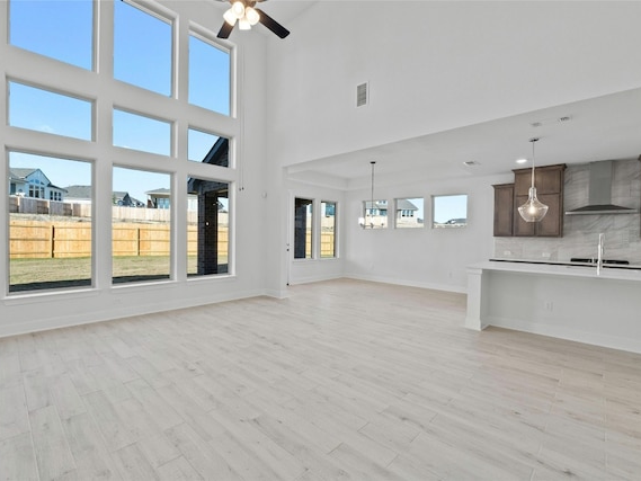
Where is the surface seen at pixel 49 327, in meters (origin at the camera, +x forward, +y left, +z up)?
(4.07, 3.76, -1.20)

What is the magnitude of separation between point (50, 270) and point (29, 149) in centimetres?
170

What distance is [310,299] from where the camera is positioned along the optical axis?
6.47 metres

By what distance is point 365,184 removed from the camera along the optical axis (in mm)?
9459

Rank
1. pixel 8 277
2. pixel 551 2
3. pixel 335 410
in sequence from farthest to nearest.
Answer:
pixel 8 277 > pixel 551 2 > pixel 335 410

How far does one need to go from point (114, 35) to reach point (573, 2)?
6.11 metres

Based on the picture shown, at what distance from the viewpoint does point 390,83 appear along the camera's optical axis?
182 inches

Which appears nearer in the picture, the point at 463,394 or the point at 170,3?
the point at 463,394

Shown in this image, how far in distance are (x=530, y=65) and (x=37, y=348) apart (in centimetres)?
646

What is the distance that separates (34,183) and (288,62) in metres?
4.92

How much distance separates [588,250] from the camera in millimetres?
6070

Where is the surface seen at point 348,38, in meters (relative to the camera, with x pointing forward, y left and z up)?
(5.16, -0.47, 3.44)

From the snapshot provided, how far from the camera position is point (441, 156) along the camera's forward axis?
591 cm

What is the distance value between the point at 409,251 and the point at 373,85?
16.4 feet

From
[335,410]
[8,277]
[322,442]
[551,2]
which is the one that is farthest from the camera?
[8,277]

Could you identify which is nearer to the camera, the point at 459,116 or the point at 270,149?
the point at 459,116

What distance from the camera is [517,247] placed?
681cm

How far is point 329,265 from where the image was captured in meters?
9.69

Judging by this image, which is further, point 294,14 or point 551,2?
point 294,14

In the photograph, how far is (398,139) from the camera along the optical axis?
4.54m

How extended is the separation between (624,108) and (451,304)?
13.0ft

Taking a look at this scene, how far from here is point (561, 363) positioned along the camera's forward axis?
3.33 m

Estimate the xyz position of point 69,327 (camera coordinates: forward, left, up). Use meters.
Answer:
(4.19, 3.57, -1.23)
